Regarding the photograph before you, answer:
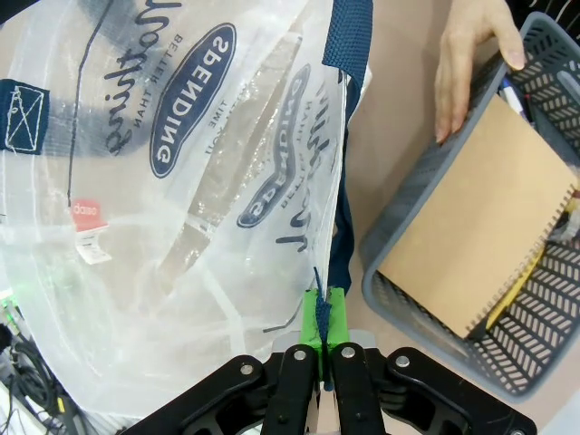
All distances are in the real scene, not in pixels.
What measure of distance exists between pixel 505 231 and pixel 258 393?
32.5cm

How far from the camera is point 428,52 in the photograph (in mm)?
313

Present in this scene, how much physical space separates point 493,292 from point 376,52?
29.6 cm

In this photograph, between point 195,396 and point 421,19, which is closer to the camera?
point 195,396

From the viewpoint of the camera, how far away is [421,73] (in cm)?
31.7

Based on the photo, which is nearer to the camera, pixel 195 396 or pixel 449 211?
pixel 195 396

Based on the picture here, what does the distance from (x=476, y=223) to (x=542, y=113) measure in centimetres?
17.2

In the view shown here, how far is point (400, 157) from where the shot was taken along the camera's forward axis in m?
0.328

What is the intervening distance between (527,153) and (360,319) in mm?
266

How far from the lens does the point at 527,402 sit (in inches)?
12.48

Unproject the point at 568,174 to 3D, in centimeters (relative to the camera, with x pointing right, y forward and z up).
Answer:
(32.5, 27.4, 6.1)

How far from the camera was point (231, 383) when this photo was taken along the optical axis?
0.289 feet

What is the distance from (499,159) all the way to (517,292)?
0.509 feet

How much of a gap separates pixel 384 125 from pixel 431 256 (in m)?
0.146

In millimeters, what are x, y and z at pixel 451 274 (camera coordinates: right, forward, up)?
(175, 316, -49)

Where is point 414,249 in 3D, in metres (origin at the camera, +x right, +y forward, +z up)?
(0.133, 0.322, -0.023)

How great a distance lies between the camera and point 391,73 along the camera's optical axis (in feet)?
1.061

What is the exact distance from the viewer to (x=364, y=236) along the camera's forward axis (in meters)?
0.336

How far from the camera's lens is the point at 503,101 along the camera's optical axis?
29.0 centimetres

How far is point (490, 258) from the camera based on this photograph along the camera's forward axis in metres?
0.306
